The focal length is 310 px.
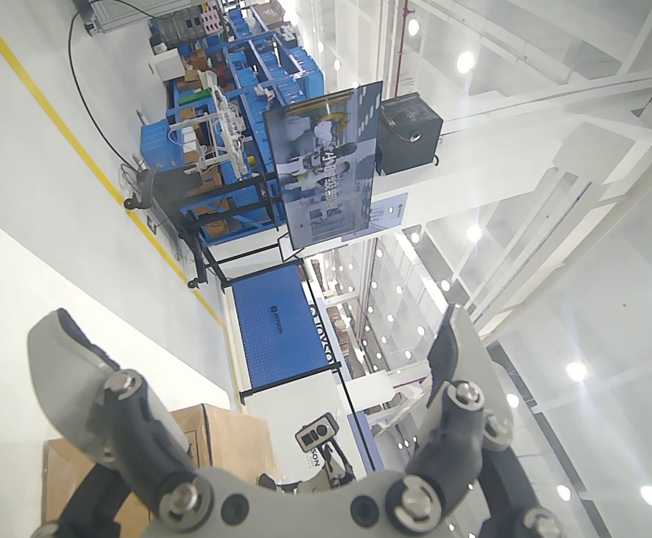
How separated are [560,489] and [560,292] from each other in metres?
3.044

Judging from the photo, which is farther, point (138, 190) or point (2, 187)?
point (138, 190)

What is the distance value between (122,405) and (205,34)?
5606 millimetres

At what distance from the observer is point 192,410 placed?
0.258m

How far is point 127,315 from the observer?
1.537 m

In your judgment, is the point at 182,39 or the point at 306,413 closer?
the point at 306,413

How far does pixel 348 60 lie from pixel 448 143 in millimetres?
3099

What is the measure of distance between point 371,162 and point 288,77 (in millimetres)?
2250

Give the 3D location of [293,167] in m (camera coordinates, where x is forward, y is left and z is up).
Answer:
(2.330, 0.247, 0.760)

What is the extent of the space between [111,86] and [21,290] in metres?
2.841

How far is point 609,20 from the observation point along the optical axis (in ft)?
10.892

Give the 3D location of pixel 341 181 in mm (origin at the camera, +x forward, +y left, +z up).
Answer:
(2595, -125, 723)

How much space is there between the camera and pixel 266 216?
3194 mm

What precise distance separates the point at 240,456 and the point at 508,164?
4317 mm

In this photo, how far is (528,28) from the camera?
13.030ft

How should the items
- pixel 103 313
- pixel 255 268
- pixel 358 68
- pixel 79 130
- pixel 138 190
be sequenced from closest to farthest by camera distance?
1. pixel 103 313
2. pixel 79 130
3. pixel 138 190
4. pixel 255 268
5. pixel 358 68

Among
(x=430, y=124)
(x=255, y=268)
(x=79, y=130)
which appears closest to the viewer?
(x=79, y=130)

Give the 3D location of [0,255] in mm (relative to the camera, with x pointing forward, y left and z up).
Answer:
(262, 321, 16)

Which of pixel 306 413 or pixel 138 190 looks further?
pixel 306 413

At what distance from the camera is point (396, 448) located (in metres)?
6.537

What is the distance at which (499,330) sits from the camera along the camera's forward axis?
562.4 cm

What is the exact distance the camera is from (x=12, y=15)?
1271 mm

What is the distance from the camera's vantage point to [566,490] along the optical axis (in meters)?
4.341
